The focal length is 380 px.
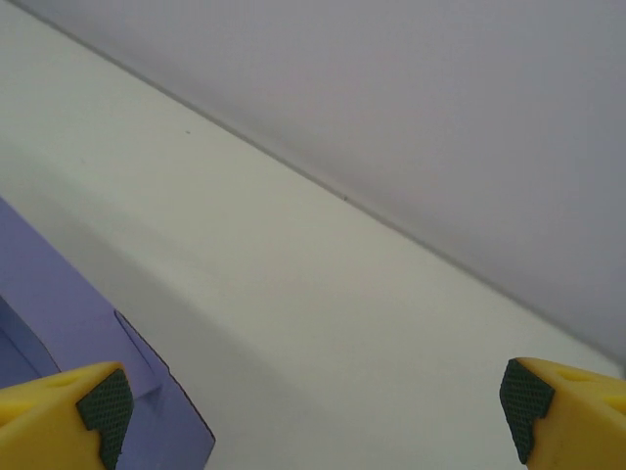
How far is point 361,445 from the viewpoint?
0.32 m

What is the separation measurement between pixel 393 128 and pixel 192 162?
0.832ft

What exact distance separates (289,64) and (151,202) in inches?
9.21

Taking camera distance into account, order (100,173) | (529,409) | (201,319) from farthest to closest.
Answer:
(100,173)
(201,319)
(529,409)

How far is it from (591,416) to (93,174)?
18.23 inches

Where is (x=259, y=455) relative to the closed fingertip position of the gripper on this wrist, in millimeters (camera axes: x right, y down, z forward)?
(-43, 130, 191)

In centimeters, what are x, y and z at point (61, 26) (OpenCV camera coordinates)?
(-40.0, -32.6, 59.5)

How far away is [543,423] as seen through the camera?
0.08 metres

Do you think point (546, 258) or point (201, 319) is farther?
point (546, 258)

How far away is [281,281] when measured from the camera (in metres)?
0.41

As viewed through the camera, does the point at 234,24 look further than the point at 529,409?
Yes

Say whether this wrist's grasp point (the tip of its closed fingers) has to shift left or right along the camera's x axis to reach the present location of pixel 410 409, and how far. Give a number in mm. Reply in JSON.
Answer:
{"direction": "right", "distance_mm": 87}

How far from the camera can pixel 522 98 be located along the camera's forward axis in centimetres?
37.6

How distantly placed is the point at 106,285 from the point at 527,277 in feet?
1.55

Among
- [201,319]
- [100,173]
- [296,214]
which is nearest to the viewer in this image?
[201,319]

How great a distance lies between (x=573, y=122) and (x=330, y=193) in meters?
0.29

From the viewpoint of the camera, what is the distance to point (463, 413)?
366 mm

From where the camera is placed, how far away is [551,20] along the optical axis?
1.093 feet

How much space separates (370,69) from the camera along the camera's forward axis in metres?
0.43

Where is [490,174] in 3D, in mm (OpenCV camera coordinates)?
(198, -67, 430)

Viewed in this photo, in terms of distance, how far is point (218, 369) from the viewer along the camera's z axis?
31.8 cm

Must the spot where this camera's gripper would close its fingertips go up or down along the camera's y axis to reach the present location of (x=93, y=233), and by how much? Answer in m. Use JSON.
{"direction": "up", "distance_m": 0.037}

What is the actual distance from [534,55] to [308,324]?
333mm

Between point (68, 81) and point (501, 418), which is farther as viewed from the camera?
point (68, 81)

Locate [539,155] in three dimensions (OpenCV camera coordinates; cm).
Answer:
(23.4, -8.3, 39.6)

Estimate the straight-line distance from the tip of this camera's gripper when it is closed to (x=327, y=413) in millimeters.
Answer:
259

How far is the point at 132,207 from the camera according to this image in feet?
1.32
